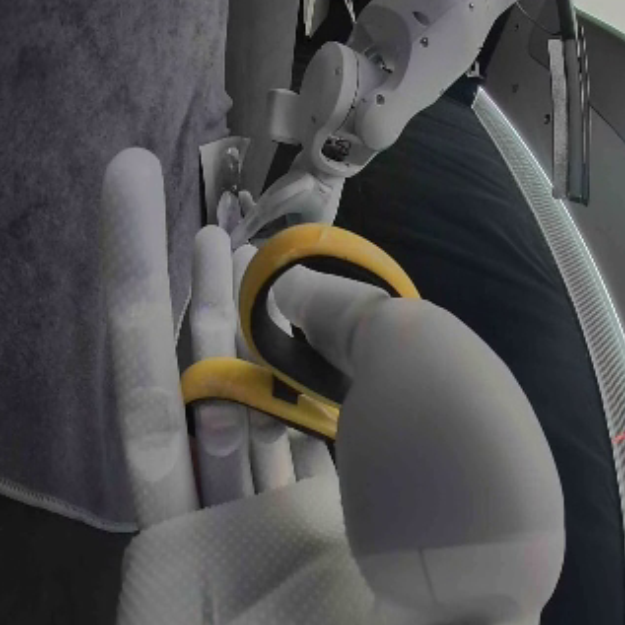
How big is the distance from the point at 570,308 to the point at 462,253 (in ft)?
2.482

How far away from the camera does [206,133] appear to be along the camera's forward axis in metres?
0.227

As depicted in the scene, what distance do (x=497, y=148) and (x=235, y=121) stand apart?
85.18 inches

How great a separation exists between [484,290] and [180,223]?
3.838ft

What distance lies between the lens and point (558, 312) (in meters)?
0.998

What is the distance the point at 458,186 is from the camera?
50.90 inches

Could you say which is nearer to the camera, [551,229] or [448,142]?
[551,229]

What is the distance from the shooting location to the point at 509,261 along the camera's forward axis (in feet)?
3.613

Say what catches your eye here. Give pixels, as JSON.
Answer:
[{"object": "scissors", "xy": [255, 393]}]

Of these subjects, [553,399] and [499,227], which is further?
[499,227]

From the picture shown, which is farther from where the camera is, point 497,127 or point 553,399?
point 497,127

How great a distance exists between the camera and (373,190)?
117.8 centimetres

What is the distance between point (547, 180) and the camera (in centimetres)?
118.3

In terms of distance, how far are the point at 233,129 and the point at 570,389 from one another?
1441 mm

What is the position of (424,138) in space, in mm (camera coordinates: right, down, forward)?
(683, -901, 1467)

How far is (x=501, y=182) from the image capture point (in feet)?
4.625

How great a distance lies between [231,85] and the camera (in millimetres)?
264

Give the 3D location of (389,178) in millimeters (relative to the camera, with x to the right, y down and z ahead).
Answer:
(370, -542, 1231)
